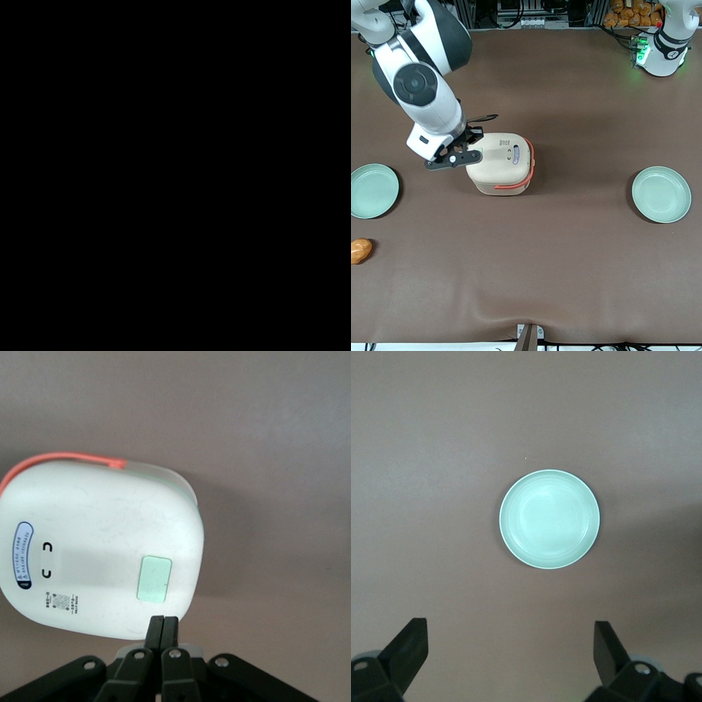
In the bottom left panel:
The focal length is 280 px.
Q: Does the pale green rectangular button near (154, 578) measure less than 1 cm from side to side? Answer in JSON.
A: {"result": false}
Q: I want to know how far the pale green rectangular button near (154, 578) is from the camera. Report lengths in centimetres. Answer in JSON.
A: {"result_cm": 24.7}
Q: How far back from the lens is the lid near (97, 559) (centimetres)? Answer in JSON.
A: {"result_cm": 24.1}
